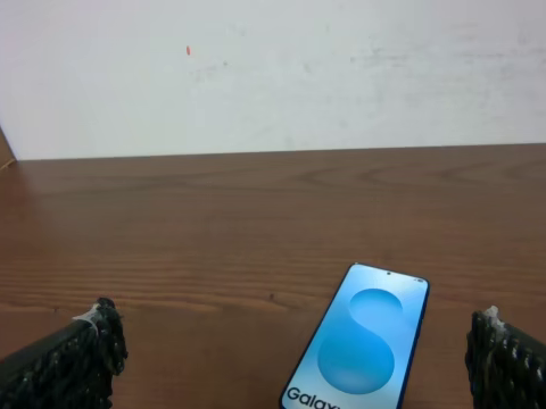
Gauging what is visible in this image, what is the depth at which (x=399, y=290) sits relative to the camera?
0.316m

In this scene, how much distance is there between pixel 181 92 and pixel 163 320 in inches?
15.46

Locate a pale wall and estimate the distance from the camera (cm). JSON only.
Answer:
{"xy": [307, 68], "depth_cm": 55.8}

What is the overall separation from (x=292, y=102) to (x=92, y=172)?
0.346 m

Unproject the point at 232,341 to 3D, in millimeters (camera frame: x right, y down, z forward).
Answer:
(-32, 111, 302)

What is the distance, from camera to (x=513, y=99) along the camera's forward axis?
0.546 metres

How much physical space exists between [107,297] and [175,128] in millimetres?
346

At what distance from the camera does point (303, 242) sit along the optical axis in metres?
0.405

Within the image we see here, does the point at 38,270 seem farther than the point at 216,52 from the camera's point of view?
No

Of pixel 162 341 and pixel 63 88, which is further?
pixel 63 88

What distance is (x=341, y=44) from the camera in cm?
53.5

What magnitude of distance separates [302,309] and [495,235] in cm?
22.8

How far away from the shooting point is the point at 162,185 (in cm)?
55.8

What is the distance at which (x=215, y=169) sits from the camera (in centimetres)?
58.9

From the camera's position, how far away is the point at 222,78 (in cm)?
58.1

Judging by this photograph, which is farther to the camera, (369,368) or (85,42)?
(85,42)

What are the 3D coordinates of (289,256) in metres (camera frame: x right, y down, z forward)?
(0.018, 0.054, 0.388)

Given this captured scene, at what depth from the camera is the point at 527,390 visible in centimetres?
7.1
